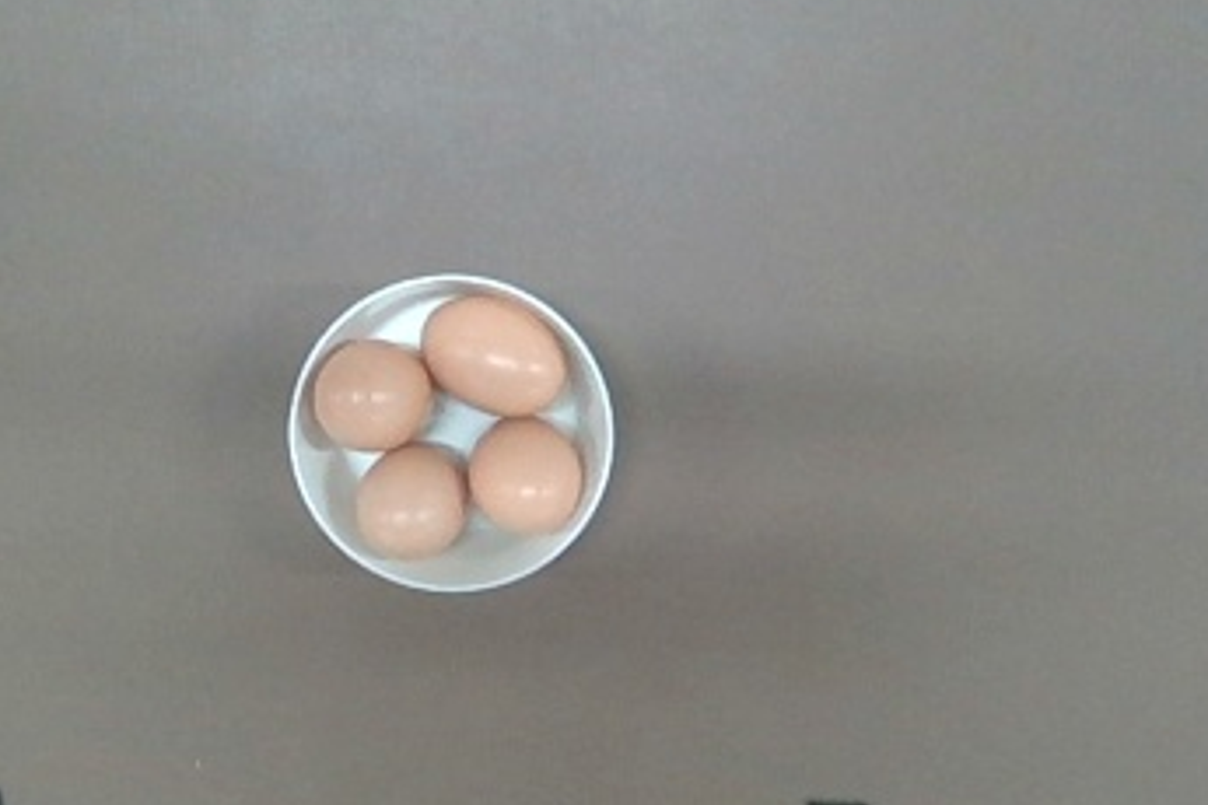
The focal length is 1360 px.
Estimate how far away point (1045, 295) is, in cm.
53.4
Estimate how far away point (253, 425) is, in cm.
54.8
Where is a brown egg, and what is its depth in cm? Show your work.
Location: (484, 344)
Opposite edges: (435, 316), (555, 395)
Apparent size = √((555 − 435)² + (395 − 316)²) = 144 px
True size ≈ 5.3 cm
Depth = focal length × true size ÷ apparent size = 1360 × 5.3 ÷ 144 = 50.1 cm
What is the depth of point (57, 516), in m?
0.555
